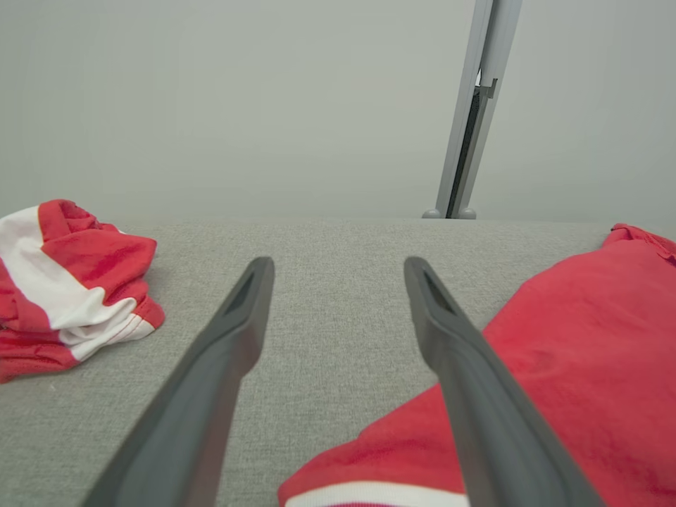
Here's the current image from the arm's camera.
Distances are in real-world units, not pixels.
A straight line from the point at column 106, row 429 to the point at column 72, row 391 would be 4 centimeters long.
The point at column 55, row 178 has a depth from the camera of 74 centimeters.
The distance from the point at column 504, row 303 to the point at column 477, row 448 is 25 centimeters.
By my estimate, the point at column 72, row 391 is 20 centimeters from the camera.
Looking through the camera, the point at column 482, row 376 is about 7 centimeters away.
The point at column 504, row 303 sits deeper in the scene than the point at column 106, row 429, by 10 centimeters.
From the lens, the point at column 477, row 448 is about 6 centimeters away.
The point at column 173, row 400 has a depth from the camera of 6 centimeters.
